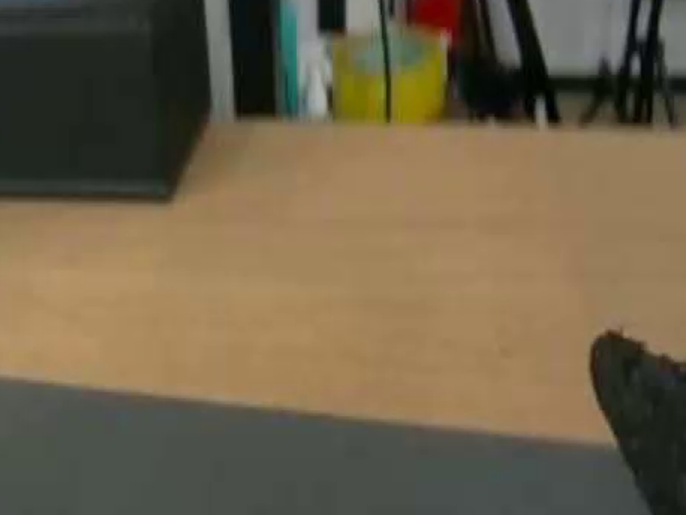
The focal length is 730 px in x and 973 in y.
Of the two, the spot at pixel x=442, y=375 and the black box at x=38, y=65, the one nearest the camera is the spot at pixel x=442, y=375.
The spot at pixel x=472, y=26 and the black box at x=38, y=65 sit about 219.2 cm from each other.
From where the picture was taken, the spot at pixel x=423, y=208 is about 46.2 cm away.
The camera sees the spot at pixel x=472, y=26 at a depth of 249.2 cm.
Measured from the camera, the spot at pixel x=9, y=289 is 39.6 cm away.
